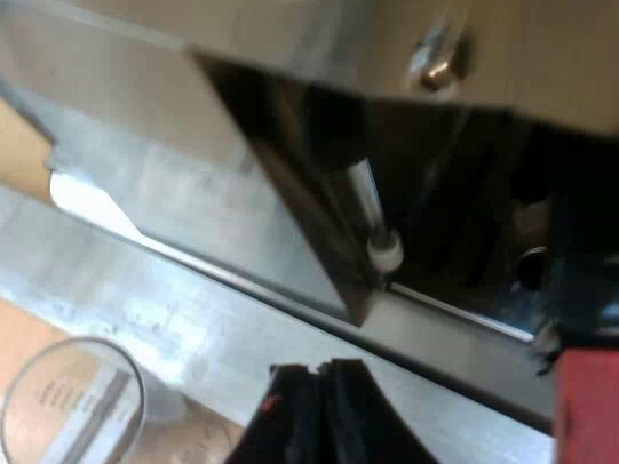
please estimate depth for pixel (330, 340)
29.4 centimetres
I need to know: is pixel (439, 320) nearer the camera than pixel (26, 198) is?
Yes
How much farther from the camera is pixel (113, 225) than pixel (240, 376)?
7.9 centimetres
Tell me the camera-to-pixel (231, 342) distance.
30.4 centimetres
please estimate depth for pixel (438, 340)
28.2 centimetres
